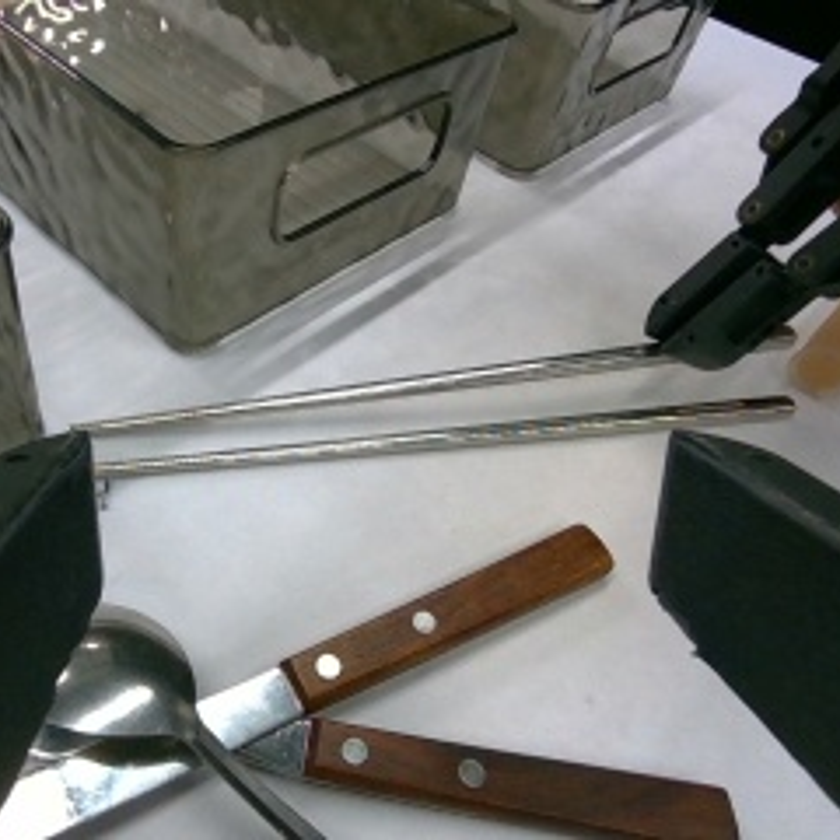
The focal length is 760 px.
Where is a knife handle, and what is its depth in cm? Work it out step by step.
Position in the image: (425, 628)
Opposite edges: (437, 593), (460, 643)
Size in pixels = sqrt((460 - 437)^2 + (643 - 593)^2) = 55 px
Real size: about 1.4 cm
Distance from the camera = focal length * real size / size in pixels = 760 * 1.4 / 55 = 19.3 cm
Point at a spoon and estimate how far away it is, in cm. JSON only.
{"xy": [124, 691], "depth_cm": 16.7}
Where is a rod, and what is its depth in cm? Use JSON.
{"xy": [757, 411], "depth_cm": 26.3}
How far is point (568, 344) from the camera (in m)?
0.28
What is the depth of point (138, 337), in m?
0.25
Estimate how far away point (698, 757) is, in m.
0.18
